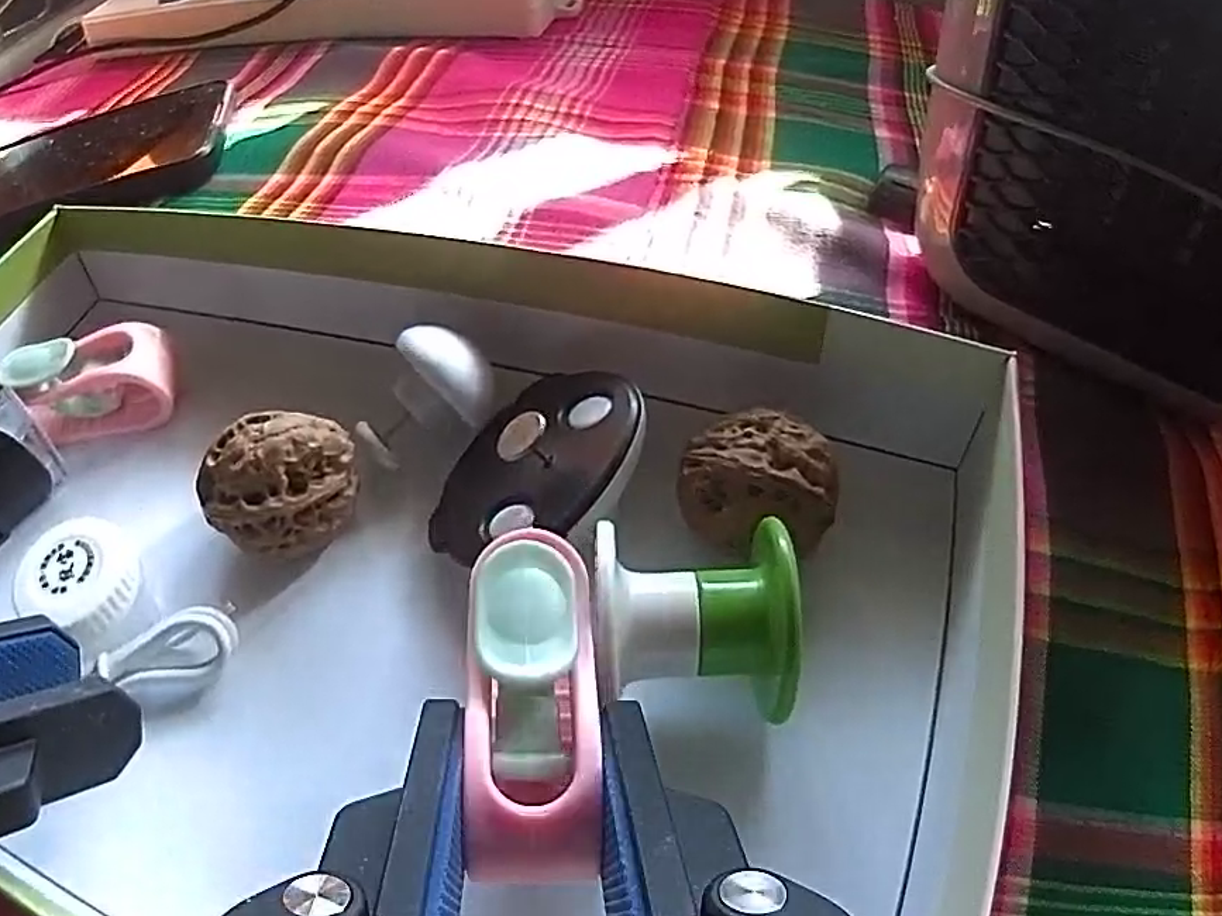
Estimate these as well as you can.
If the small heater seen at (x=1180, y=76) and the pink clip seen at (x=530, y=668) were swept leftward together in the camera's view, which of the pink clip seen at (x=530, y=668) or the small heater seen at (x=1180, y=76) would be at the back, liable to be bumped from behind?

the small heater

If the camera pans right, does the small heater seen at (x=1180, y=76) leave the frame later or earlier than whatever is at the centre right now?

later

